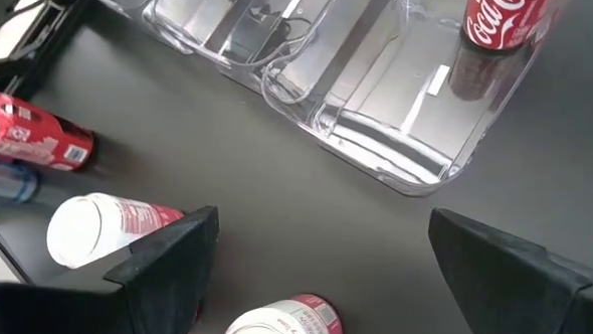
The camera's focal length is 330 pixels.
In a y-up frame laid over the photo, is the y component of the offset vector from the pinkish-red can at pixel x=509, y=1 toward the red Coke can at pixel x=19, y=132 positive or negative?
A: positive B: negative
B
Looking from the camera, on which side of the pinkish-red can at pixel x=509, y=1 would you fail to find the red Coke can at pixel x=19, y=132, left or right?
A: left B: right
B
In an unaltered print of this photo, which half, right or left, should you tell a friend to check for the red Coke can at pixel x=19, y=132?
A: right B: left
B
If the pinkish-red can at pixel x=509, y=1 were shoved to the left across the picture, would it head toward the edge or the middle?
A: the middle B: the edge
A
